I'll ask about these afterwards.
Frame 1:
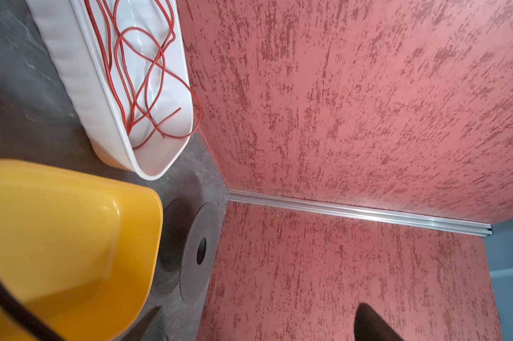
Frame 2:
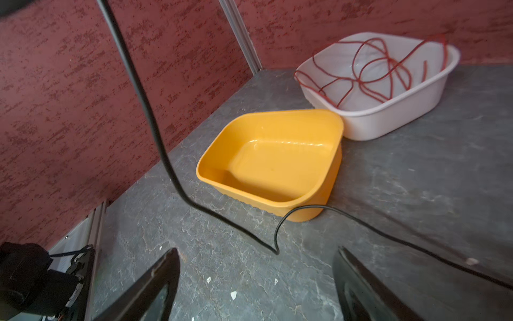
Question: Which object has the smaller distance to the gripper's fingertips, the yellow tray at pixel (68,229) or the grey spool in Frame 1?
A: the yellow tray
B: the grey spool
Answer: A

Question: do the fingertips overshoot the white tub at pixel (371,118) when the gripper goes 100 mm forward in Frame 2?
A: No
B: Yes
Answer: A

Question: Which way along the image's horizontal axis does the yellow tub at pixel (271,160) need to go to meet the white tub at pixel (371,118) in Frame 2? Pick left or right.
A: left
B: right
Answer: B

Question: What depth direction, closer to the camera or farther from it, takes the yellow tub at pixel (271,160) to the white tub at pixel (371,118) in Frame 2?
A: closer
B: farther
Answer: A

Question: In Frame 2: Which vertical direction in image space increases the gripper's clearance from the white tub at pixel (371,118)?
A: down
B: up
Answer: A

